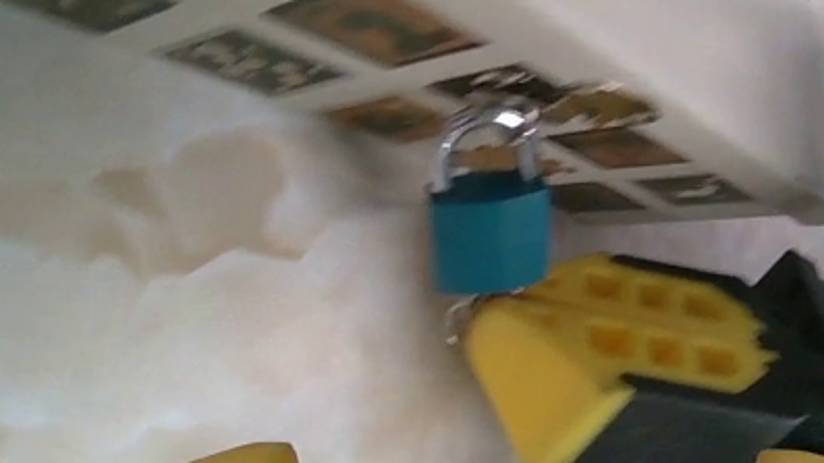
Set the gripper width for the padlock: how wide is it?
Just about 2.3cm.

